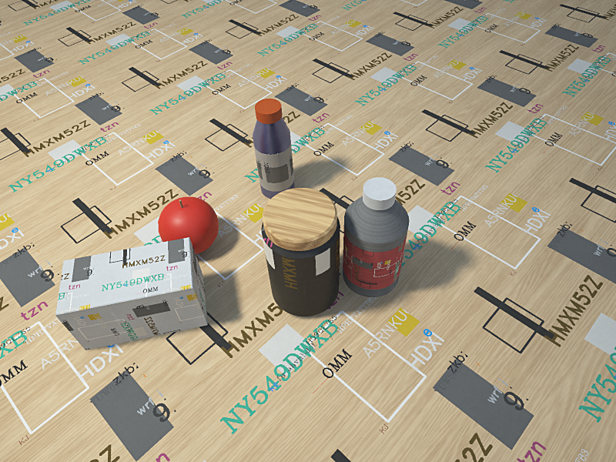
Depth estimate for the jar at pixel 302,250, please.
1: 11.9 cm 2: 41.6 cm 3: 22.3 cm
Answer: 2
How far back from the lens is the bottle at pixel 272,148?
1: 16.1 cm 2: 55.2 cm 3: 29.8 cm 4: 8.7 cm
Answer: 2
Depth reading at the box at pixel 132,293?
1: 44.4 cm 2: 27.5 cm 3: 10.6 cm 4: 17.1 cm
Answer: 1
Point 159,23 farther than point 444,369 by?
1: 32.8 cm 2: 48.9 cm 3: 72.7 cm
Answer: 2
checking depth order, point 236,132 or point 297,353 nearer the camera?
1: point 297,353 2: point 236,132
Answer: 1
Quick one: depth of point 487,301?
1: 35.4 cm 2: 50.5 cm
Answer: 2
